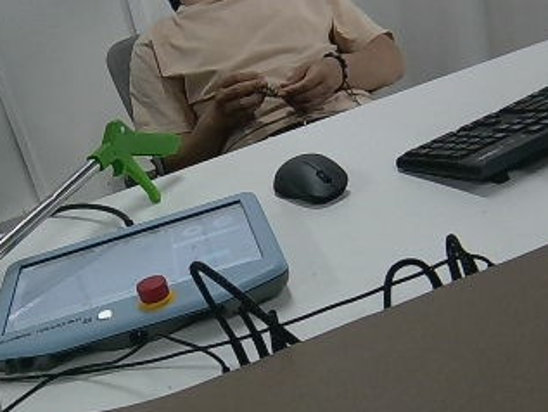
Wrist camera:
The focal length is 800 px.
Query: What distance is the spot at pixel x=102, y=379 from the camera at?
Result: around 68.4 cm
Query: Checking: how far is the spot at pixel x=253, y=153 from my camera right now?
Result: around 116.1 cm
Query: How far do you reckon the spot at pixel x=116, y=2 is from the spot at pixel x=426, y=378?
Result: around 202.1 cm
